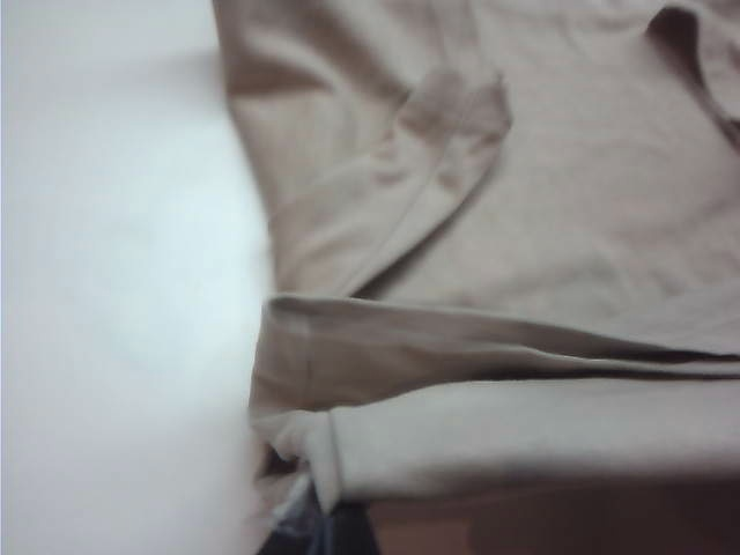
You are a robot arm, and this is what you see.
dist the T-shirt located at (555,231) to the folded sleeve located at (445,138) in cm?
~7.7 cm

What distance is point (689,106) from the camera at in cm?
It's roughly 33.8 cm from the lens.

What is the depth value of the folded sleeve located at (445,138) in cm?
The depth is 27.8 cm.

